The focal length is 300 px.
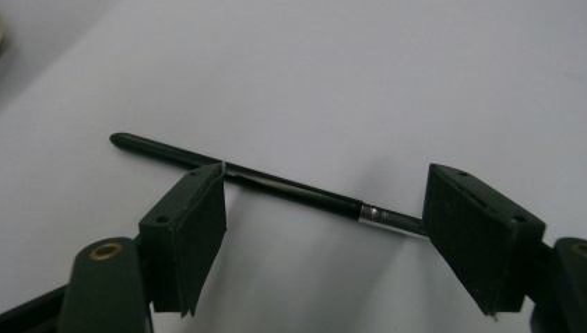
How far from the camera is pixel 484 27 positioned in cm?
14.6

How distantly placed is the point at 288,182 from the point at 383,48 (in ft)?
0.261

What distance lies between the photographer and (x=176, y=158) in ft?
0.394

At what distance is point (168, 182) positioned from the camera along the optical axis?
119 mm

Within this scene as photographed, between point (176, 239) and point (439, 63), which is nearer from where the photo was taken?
point (176, 239)

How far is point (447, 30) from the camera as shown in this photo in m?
0.145

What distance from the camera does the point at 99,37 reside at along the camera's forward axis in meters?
0.145

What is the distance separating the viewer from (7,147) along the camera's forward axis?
0.410ft

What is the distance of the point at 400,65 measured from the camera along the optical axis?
138 mm

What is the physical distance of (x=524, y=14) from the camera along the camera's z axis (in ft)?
0.488

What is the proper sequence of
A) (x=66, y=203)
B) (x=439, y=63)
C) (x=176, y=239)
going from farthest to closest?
(x=439, y=63) → (x=66, y=203) → (x=176, y=239)

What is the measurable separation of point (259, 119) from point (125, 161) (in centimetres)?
5.7

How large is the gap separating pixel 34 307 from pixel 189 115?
3.46 inches

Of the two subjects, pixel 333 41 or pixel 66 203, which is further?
pixel 333 41

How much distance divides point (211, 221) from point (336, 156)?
6.0 centimetres

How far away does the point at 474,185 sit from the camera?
0.253 ft

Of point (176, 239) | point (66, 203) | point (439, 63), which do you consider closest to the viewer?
point (176, 239)

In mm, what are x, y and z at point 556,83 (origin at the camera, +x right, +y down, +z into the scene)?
(118, -37, 135)

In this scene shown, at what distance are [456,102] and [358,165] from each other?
54 millimetres

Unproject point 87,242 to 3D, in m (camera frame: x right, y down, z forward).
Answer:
(-0.076, 0.028, 0.111)

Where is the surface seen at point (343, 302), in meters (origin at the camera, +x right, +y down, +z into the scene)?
(0.017, 0.047, 0.103)

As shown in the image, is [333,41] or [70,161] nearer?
[70,161]

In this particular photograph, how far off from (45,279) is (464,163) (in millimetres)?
163
